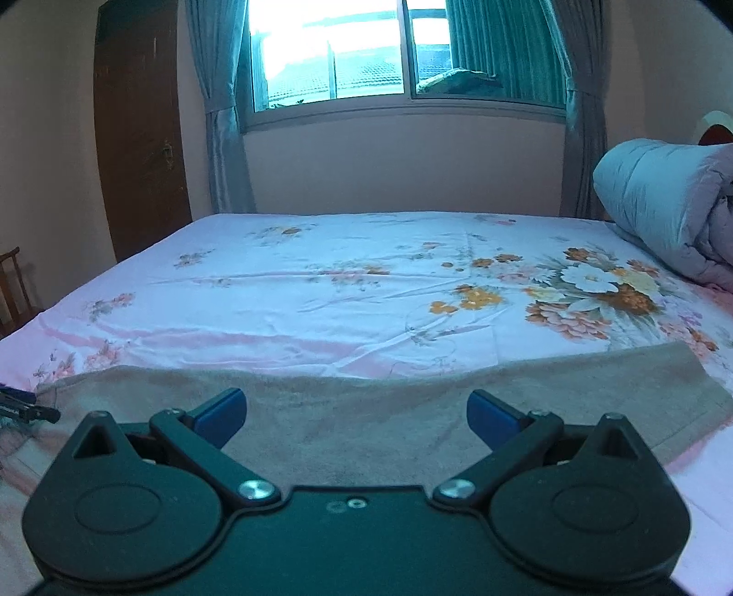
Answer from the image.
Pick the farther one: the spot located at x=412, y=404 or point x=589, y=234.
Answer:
point x=589, y=234
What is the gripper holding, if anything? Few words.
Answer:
Nothing, it's empty
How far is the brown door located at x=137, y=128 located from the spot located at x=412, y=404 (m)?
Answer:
2.13 m
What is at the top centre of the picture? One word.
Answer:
Window
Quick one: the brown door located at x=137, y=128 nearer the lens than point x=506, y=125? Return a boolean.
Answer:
false
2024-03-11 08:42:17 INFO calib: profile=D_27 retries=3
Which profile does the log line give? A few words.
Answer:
Profile D_27
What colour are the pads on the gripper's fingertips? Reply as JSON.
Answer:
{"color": "blue"}
